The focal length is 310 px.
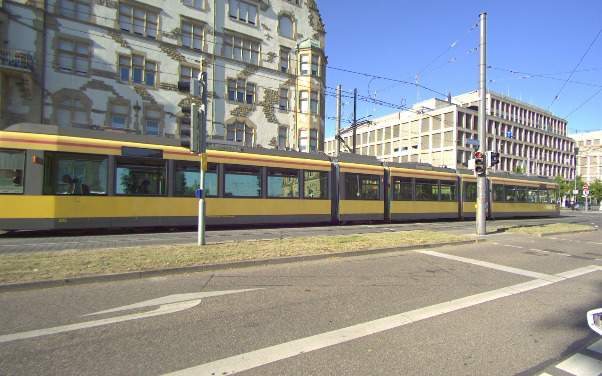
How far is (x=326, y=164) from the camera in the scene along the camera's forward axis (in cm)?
1441

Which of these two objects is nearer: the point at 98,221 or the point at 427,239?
the point at 427,239

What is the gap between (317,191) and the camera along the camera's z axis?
47.2 feet

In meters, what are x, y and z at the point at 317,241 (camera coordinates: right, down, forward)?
(0.38, 1.28, 7.99)

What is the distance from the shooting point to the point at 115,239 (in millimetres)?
8682

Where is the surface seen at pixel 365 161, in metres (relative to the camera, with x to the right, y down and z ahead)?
(3.24, -1.45, 16.00)

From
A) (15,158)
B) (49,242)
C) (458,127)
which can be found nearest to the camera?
(49,242)

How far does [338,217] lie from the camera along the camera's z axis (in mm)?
14976

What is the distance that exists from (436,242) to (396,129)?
6978 cm

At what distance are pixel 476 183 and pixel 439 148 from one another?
186ft

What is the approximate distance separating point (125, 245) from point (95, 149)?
3742 millimetres

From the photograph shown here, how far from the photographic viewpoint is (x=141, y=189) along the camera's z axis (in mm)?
10422

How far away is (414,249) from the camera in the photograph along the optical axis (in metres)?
8.06

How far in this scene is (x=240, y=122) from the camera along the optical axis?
1082 inches

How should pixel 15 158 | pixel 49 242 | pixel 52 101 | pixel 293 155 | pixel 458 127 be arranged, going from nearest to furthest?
pixel 49 242 < pixel 15 158 < pixel 293 155 < pixel 52 101 < pixel 458 127

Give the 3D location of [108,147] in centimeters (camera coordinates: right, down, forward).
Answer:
(-626, -132, 992)

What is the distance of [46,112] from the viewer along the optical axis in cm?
2029

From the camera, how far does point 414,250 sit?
7.94 metres

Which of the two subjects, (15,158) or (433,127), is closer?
(15,158)

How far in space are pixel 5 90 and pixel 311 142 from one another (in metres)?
22.3

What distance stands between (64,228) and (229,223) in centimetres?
585

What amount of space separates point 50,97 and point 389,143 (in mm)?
67337
